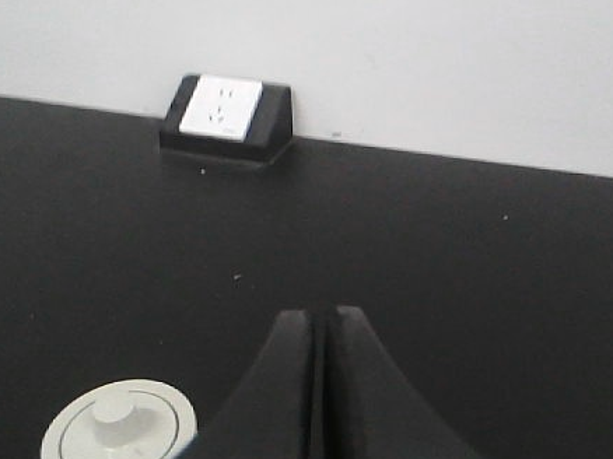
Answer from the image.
Give me the depth of pixel column 130, row 337. Tell me briefly.
It's roughly 57.1 cm from the lens.
Distance between pixel column 596, row 198 and pixel column 157, row 402 please
Tell me briefly.
About 55.4 cm apart.
So how far away from us is pixel column 385, row 149 in this picture? Tell me briefly.
Maybe 86.8 cm.
Looking at this photo, what's the depth of pixel column 212, row 388? Tell me briefly.
Around 52.3 cm.
Could you check if pixel column 202, row 196 is closer to the camera than 190 cm?
yes
